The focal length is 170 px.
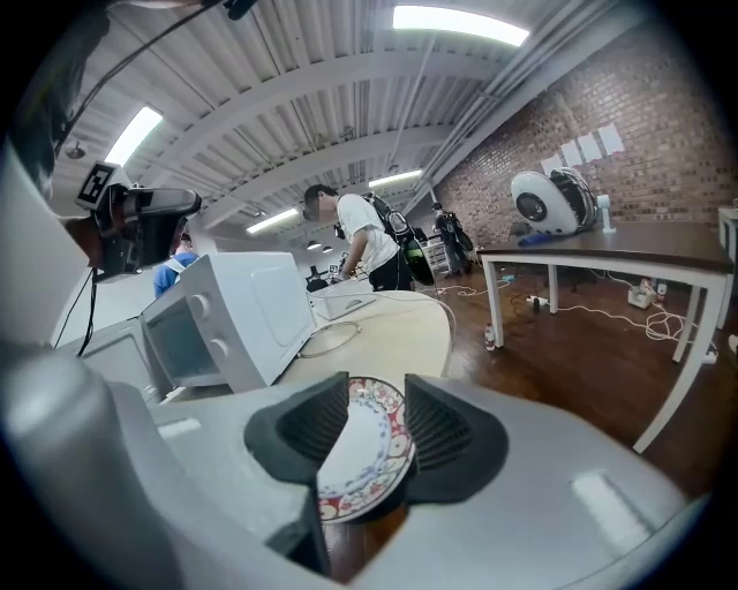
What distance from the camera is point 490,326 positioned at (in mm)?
1097

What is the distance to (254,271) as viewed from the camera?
11.50 inches

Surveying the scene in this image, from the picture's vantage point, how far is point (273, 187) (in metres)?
2.437

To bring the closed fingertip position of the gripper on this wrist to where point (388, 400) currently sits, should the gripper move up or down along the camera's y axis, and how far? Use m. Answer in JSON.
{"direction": "down", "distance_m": 0.068}

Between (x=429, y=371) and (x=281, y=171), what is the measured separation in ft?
11.184

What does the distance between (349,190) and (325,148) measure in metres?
1.847

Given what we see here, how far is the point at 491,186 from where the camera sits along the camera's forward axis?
246.2 centimetres

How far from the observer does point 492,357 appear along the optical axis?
1.018m

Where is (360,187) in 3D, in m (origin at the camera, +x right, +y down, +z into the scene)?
(-0.335, -2.698, 4.159)

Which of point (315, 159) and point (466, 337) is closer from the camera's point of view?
point (466, 337)

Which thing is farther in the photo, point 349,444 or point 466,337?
point 466,337

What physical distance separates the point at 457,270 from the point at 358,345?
355.4 cm

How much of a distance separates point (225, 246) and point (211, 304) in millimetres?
4282

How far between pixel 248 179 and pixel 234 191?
0.364 metres

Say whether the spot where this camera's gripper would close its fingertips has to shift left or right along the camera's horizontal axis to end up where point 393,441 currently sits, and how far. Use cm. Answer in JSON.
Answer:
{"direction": "right", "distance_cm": 2.5}

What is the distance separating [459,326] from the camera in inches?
62.09

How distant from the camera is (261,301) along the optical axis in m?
0.289

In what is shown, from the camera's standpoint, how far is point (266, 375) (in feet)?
0.797

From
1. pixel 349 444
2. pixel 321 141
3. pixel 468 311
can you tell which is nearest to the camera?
pixel 349 444

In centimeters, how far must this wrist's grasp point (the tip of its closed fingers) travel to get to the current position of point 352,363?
20.0

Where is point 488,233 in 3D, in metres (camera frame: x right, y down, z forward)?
(2.300, -1.149, 3.040)

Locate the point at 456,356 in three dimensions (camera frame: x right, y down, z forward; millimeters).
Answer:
(622, 496, 1198)

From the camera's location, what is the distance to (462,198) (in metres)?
3.375

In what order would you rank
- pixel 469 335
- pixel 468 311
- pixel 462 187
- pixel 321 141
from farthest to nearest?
pixel 462 187 > pixel 321 141 > pixel 468 311 > pixel 469 335

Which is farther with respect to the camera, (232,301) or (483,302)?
(483,302)

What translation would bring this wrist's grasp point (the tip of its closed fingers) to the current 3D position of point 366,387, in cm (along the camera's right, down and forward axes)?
(-0.2, 6.8, 9.5)

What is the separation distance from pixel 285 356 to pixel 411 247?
107.4 centimetres
